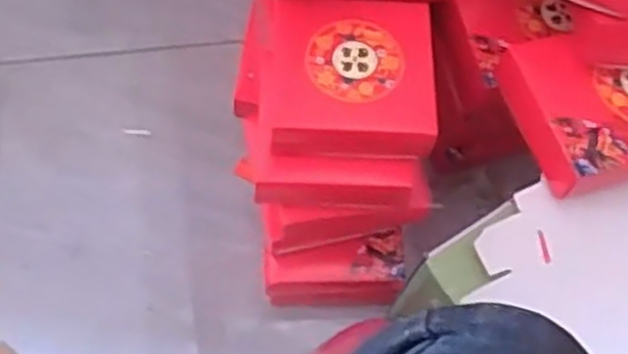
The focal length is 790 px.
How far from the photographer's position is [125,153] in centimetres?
84.9

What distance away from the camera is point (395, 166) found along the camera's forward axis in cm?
64.8

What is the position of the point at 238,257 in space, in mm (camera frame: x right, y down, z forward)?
(-78, 83, 829)

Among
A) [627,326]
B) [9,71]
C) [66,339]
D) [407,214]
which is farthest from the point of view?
[9,71]

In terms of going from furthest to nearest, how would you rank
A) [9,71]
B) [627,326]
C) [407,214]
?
[9,71]
[407,214]
[627,326]

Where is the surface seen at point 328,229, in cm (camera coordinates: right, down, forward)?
(1.3, 4.6, 69.7)

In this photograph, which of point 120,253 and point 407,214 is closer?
point 407,214

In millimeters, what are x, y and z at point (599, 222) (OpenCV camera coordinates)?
(234, 37, 637)

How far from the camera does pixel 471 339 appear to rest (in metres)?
0.38

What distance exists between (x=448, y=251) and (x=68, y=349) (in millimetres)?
395

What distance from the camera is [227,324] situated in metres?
0.80

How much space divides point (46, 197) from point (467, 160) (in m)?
0.44

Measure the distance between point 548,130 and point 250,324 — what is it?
1.182 feet

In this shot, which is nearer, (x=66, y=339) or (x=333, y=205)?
(x=333, y=205)

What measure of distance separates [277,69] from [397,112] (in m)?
0.11

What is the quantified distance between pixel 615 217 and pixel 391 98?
20.8 centimetres

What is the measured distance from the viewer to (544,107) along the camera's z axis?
0.62m

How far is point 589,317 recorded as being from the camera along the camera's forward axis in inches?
24.45

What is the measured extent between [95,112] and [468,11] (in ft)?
1.35

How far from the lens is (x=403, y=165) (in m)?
0.65

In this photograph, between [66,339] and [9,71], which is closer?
[66,339]

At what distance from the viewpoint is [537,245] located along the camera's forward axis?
0.63 m

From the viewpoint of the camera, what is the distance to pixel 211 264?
0.82 m
